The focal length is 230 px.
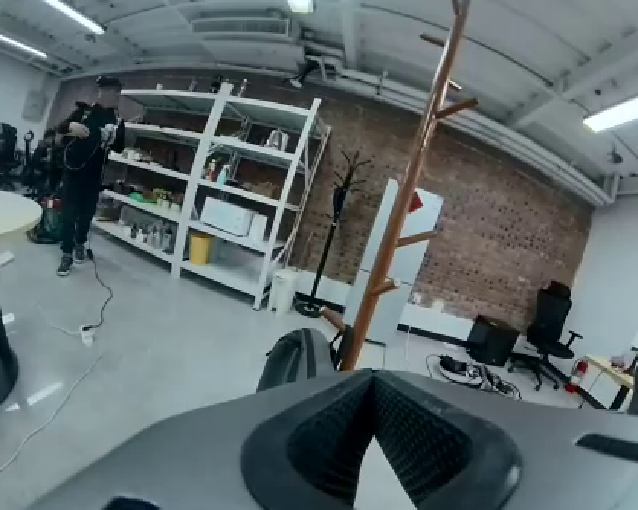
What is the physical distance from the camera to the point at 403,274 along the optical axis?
1.87 meters

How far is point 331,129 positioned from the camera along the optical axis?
7.835 ft

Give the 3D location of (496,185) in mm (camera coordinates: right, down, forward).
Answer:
(2005, -836, 2101)

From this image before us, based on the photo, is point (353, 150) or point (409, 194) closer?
point (409, 194)

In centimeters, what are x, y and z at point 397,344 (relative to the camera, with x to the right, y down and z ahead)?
(76.1, 90.1, 210.5)

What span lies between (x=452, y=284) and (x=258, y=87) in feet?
10.80

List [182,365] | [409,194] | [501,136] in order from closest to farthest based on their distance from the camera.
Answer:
[409,194] < [182,365] < [501,136]

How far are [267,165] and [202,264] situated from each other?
49.45 inches

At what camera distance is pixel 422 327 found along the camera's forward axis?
2.43 metres

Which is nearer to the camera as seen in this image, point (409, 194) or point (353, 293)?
point (409, 194)

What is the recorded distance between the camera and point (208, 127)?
1984mm

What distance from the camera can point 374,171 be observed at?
7.742 feet

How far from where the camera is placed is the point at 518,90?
1415mm

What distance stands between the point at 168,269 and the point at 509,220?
3858mm

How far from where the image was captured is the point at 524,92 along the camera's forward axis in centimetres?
138.4

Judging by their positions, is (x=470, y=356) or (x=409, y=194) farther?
(x=470, y=356)

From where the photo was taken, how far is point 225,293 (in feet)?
7.34

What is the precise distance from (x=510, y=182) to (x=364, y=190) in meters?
1.77

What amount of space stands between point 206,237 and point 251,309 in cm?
83.9

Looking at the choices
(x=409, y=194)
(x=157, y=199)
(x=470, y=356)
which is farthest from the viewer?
(x=157, y=199)

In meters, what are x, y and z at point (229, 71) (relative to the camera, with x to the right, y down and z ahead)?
(-1.225, -2.305, 2.497)

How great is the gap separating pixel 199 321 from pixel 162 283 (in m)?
0.70

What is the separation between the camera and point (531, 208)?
2026 millimetres
